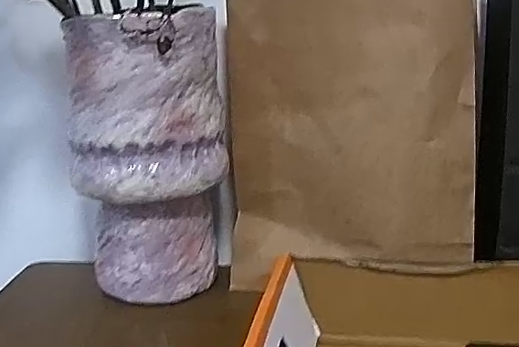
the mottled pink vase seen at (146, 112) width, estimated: 13.0 cm.
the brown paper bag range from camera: 54.3 cm.
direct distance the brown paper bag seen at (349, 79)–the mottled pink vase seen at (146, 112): 16.7 cm.
